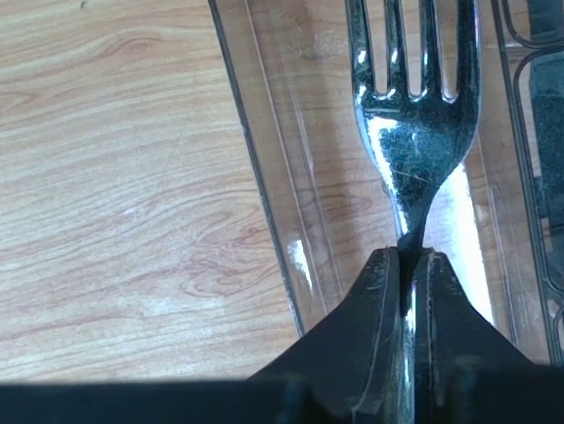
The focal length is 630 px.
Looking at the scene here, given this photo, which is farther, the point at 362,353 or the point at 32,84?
the point at 32,84

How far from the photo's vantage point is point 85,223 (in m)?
0.260

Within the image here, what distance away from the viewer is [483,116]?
0.773 ft

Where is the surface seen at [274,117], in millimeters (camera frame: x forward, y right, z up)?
(243, -2, 36)

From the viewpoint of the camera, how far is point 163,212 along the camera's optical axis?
25.6 centimetres

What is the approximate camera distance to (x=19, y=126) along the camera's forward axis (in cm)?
25.3

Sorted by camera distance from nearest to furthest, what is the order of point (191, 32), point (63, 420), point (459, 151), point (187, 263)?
point (63, 420), point (459, 151), point (191, 32), point (187, 263)

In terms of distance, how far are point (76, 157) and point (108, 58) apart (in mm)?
39

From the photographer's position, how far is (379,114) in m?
0.126

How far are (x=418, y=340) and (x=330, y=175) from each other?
0.157 metres

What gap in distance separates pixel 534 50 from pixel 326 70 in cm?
8.0

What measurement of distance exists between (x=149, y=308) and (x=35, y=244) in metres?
0.049

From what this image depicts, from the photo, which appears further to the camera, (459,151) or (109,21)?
(109,21)

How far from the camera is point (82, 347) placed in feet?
0.896

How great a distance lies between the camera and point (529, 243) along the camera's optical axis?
0.246 meters

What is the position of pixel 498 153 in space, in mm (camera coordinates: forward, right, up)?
(238, 86, 23)

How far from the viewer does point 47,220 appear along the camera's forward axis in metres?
0.261

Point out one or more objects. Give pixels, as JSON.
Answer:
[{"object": "clear tray", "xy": [236, 62]}]
